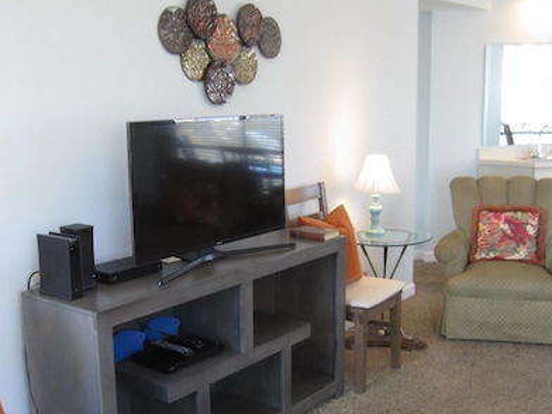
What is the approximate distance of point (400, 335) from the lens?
3727 mm

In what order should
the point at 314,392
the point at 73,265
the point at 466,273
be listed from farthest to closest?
the point at 466,273 > the point at 314,392 > the point at 73,265

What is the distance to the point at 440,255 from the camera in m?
4.26

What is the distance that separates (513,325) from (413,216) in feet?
3.72

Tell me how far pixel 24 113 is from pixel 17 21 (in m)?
0.31

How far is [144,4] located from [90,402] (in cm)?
159

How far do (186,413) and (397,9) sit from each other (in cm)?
304

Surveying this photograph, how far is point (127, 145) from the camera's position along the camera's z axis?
2604 mm

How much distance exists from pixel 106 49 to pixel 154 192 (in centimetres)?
62

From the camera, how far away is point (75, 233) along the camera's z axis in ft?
7.85

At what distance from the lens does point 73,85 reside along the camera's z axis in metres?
2.64

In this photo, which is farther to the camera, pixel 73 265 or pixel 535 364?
pixel 535 364

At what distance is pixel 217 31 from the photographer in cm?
323

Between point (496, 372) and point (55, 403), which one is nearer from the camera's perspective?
point (55, 403)

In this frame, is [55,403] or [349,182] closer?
[55,403]

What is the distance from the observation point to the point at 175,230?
2680 mm

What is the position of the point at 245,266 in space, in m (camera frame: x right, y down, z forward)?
(-0.12, 0.24, 2.79)

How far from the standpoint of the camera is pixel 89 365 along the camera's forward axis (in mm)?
2220

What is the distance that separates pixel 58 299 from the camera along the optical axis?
2.32 m

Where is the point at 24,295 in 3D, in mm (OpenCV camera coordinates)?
(-869, 305, 2411)

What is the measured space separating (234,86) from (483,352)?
2054mm

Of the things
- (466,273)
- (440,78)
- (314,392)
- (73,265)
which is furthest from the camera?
(440,78)

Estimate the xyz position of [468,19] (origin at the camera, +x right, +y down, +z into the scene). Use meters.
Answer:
(1.61, -1.57, 6.01)
